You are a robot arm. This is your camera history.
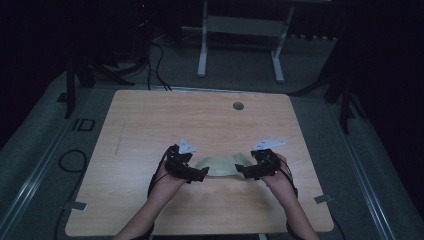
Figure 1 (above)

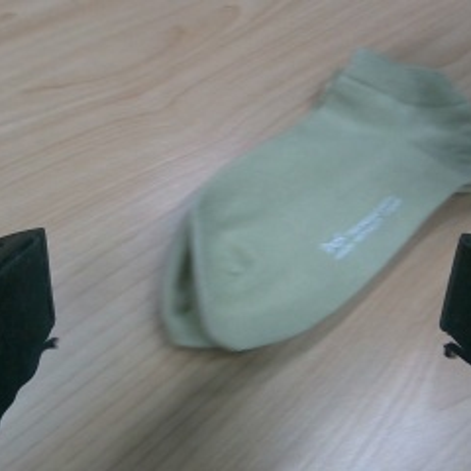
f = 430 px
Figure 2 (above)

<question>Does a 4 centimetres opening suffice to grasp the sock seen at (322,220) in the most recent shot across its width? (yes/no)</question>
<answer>no</answer>
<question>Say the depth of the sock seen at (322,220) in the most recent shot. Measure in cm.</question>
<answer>about 19 centimetres</answer>
